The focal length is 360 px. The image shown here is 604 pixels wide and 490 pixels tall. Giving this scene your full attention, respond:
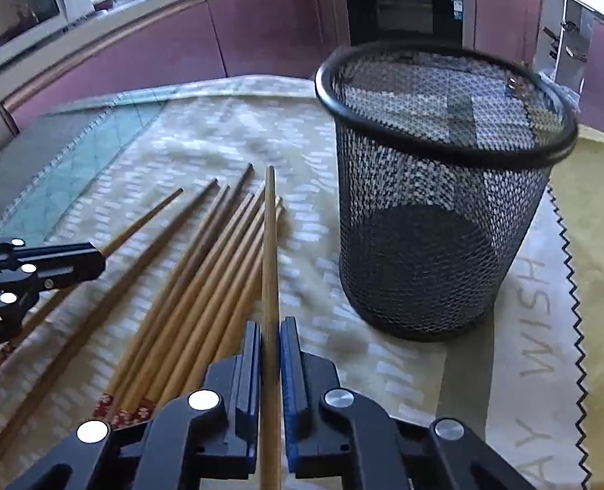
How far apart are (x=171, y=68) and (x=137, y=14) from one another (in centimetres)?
19.6

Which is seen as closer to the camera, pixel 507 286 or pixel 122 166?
pixel 507 286

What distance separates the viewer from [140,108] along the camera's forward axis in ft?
1.12

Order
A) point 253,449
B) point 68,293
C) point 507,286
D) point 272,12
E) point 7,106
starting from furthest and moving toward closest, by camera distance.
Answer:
point 272,12, point 7,106, point 68,293, point 507,286, point 253,449

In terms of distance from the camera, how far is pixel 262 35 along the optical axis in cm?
126.7

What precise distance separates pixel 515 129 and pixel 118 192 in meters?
0.26

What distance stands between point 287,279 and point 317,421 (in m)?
0.10

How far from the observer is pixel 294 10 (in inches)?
59.73

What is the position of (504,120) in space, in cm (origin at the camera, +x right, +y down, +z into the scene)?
(7.9, -4.7, 11.6)

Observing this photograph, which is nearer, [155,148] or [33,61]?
[155,148]

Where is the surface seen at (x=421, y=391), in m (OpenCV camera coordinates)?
(0.049, 0.058, 0.128)

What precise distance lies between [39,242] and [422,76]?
0.895 feet

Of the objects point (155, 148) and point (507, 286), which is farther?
point (155, 148)

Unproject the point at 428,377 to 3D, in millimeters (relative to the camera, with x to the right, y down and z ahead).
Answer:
(53, 54, 133)

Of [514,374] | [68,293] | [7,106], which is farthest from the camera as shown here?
[7,106]

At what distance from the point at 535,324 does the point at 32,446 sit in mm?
253

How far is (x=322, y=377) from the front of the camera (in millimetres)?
92

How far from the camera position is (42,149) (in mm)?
327

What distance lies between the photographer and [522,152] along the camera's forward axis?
7.3cm

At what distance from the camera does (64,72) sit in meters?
0.54

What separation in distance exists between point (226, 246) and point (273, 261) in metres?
0.06

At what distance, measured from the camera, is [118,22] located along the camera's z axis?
2.065 feet

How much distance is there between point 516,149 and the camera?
0.07 metres
